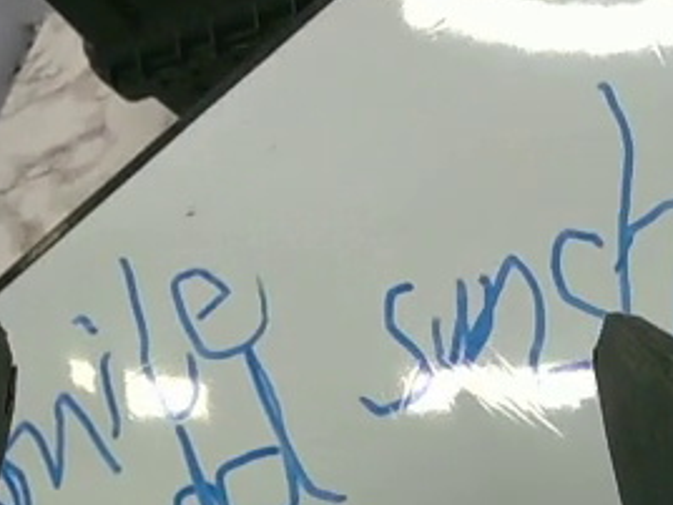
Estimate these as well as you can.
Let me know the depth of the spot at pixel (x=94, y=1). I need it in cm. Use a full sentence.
The distance between the camera and the spot at pixel (x=94, y=1) comes out to 55.1 centimeters.
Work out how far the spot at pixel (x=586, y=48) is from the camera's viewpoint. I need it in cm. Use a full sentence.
Along the camera's viewing axis, the spot at pixel (x=586, y=48) is 36.6 centimeters out.
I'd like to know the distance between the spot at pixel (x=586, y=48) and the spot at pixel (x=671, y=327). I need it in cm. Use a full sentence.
The direct distance between the spot at pixel (x=586, y=48) and the spot at pixel (x=671, y=327) works out to 10.7 centimeters.
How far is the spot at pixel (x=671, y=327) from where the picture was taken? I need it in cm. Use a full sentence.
Judging by eye, the spot at pixel (x=671, y=327) is 34.2 centimeters from the camera.
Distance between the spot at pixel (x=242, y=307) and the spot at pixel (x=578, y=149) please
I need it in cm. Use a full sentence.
The straight-line distance between the spot at pixel (x=242, y=307) and the spot at pixel (x=578, y=149) is 14.1 centimeters.
